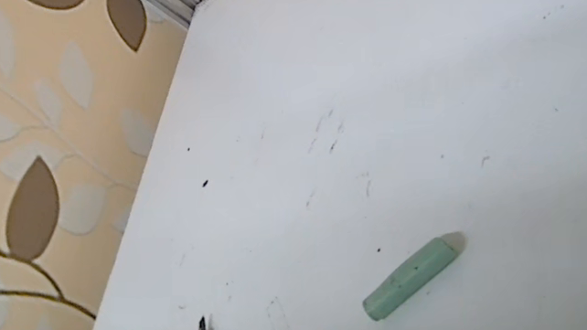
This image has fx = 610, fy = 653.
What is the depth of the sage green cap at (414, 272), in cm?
31.2
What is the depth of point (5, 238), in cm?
66.9
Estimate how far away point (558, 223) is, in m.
0.282
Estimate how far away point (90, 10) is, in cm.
77.3
